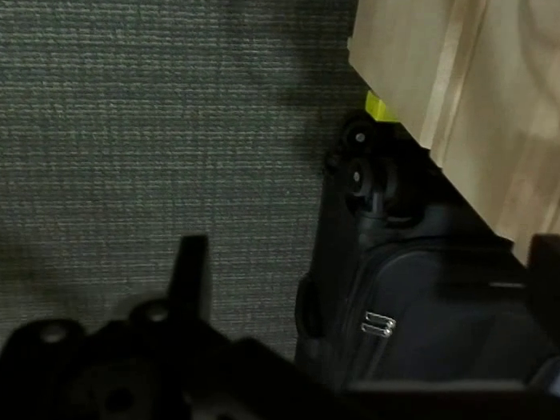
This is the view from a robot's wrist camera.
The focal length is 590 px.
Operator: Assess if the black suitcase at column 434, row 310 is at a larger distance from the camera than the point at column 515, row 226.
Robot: Yes
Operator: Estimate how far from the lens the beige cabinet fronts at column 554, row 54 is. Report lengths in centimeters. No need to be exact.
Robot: The camera is 34 cm from the beige cabinet fronts at column 554, row 54.
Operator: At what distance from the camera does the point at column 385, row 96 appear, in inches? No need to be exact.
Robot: The camera is 24 in from the point at column 385, row 96.
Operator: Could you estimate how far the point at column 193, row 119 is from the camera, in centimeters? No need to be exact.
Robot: 83 cm, roughly.
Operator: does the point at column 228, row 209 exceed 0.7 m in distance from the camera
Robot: Yes
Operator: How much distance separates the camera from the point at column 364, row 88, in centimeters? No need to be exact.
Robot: Roughly 84 cm.
